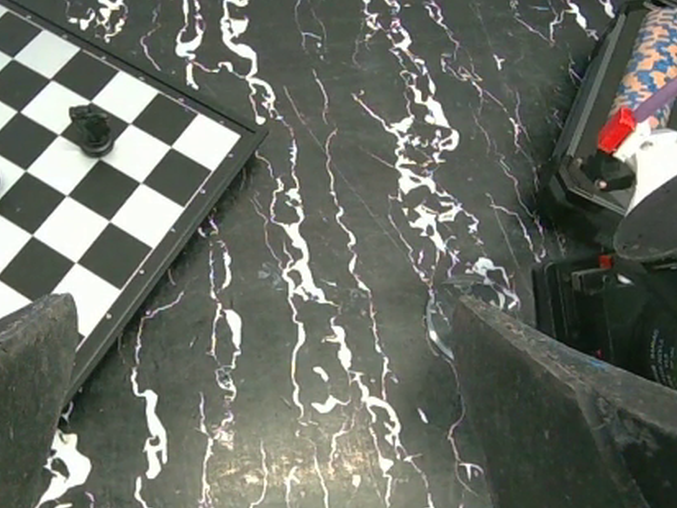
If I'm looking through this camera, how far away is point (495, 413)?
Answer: 12.7 centimetres
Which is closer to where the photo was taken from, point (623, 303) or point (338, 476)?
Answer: point (623, 303)
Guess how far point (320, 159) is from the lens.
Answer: 48.6 centimetres
